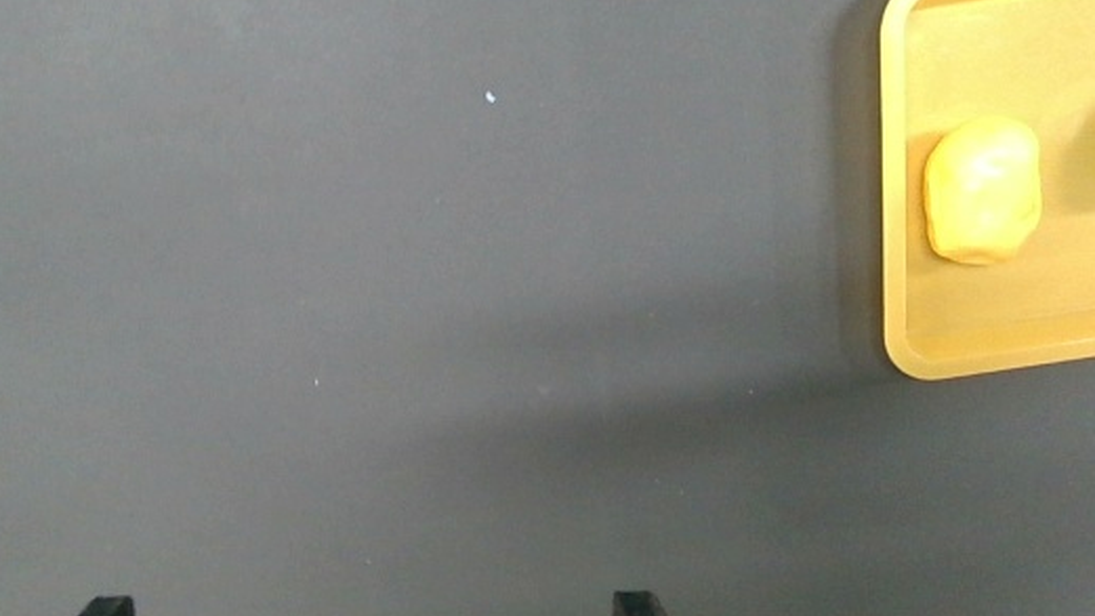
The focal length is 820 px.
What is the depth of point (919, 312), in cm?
56.3
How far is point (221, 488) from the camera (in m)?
0.601
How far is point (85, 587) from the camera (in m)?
0.623
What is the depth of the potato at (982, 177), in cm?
51.5
